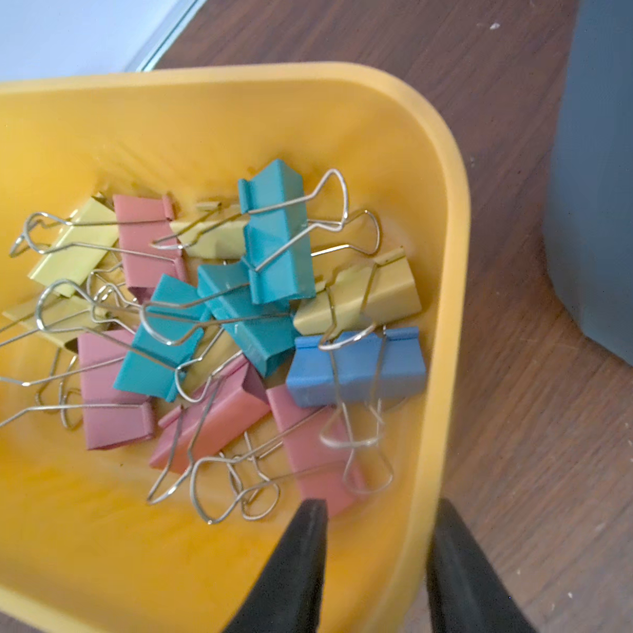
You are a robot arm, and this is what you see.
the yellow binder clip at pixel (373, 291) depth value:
145 millimeters.
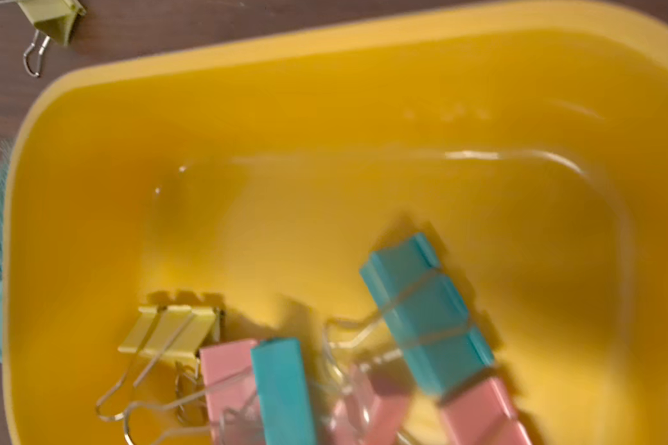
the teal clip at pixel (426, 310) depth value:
160 millimeters.
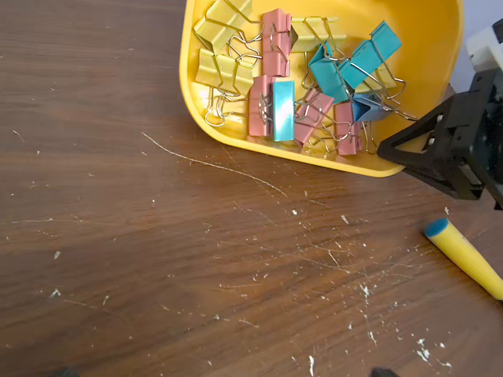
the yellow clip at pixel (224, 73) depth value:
264 millimeters.
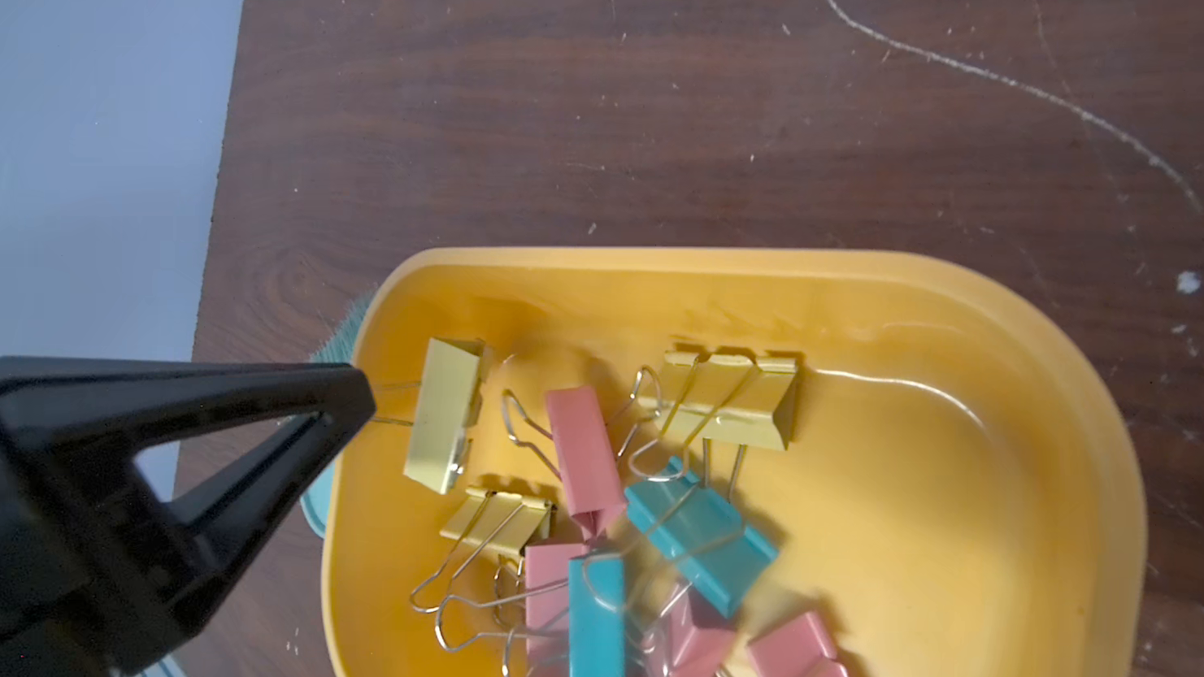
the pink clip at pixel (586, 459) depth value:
215 millimeters.
